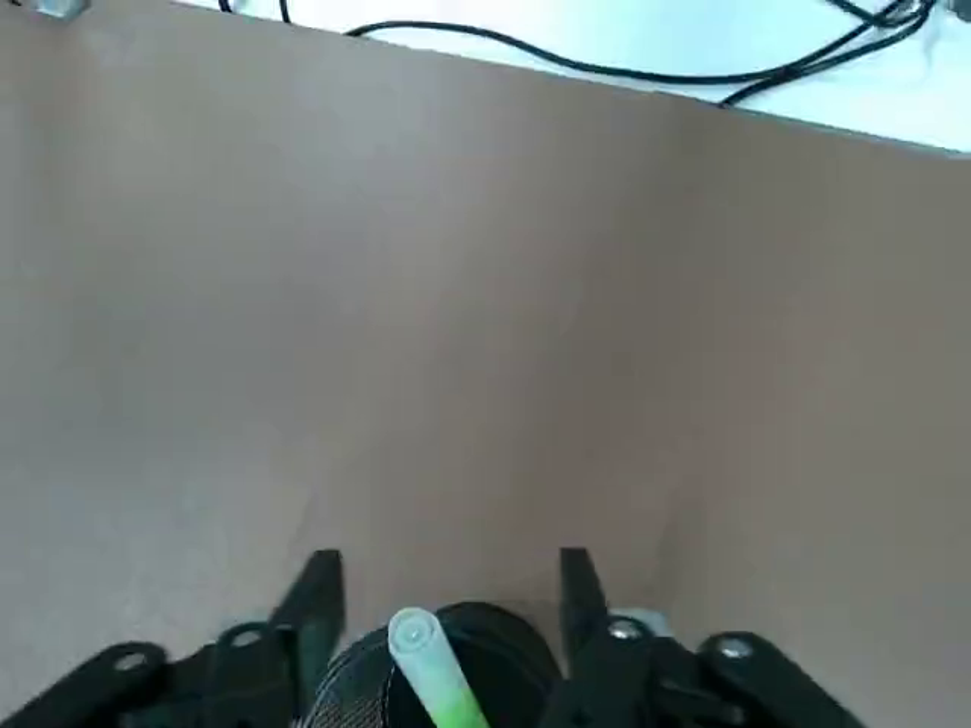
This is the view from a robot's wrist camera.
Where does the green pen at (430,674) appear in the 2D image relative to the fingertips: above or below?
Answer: In the 2D image, the green pen at (430,674) is below the fingertips.
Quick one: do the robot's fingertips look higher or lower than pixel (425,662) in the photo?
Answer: In the photo, the robot's fingertips appear higher than pixel (425,662).
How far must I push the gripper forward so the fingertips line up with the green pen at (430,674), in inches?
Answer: 0.4 inches in the pointing direction.
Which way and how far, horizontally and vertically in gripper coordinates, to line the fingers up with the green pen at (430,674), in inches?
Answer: Shift 0.3 inches left and 1.4 inches down.
